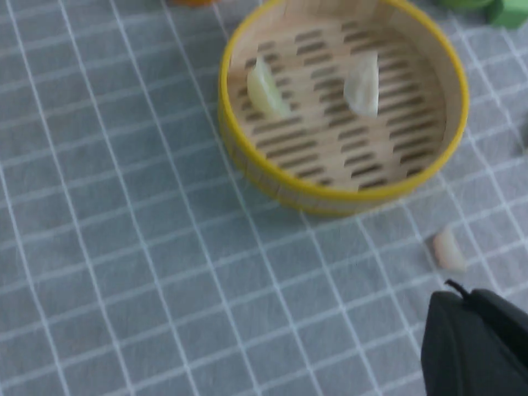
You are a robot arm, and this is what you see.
Prompt: Looking at the greenish dumpling at (265,93), how wide is it?
Response: ~2.7 cm

Prompt: How long is the whitish dumpling at (362,84), measured along its longest visible side?
Response: ~5.1 cm

Prompt: How wide do my fingers need to spread to hold the whitish dumpling at (362,84)?
Response: ~3.2 cm

Prompt: how far is the greenish dumpling at (265,93) from the whitish dumpling at (362,84) in real life
Response: ~8.9 cm

Prompt: Length of the greenish dumpling at (265,93) (longest side)?
Response: ~5.0 cm

